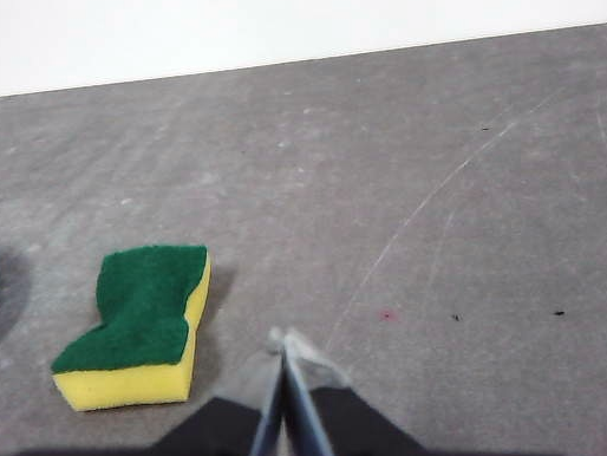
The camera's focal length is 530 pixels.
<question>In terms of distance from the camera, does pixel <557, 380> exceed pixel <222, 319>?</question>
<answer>no</answer>
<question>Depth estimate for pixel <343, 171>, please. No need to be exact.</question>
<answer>46 centimetres</answer>
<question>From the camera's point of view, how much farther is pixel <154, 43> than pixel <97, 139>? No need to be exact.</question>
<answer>16 centimetres</answer>
